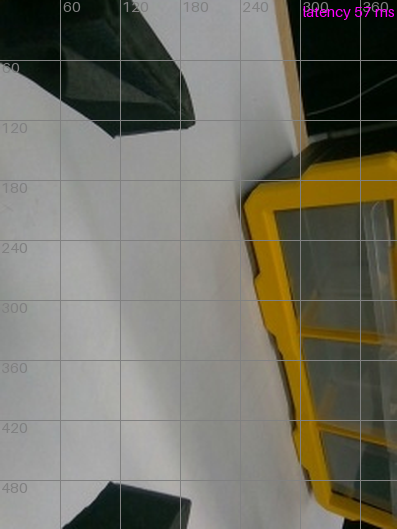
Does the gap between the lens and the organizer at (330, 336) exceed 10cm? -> yes
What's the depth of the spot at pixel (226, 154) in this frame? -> 27.2cm
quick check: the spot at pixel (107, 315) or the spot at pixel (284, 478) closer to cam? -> the spot at pixel (107, 315)
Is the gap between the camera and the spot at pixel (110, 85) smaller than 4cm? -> no
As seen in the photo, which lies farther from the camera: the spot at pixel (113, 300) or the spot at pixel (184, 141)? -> the spot at pixel (184, 141)
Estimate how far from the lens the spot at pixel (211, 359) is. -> 25.5cm
